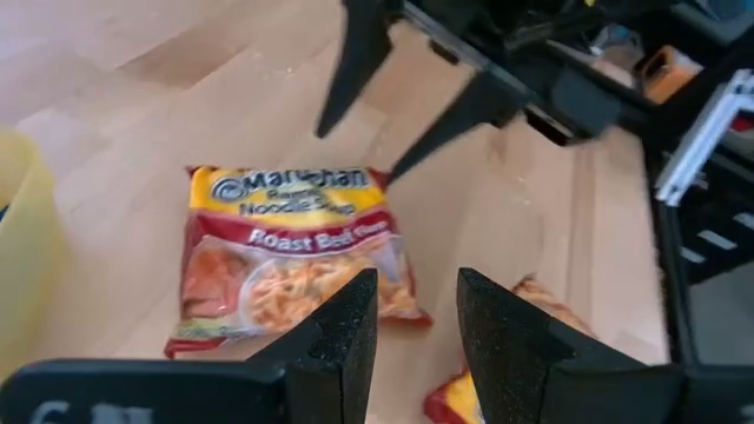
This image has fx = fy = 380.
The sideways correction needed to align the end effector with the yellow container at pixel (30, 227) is one hundred fifty-eight millimetres to the left.
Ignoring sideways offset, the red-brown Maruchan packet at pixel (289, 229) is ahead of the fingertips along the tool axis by one hundred two millimetres.
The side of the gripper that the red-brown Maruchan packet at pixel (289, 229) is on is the left.
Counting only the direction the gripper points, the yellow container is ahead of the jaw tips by fifty-one millimetres.
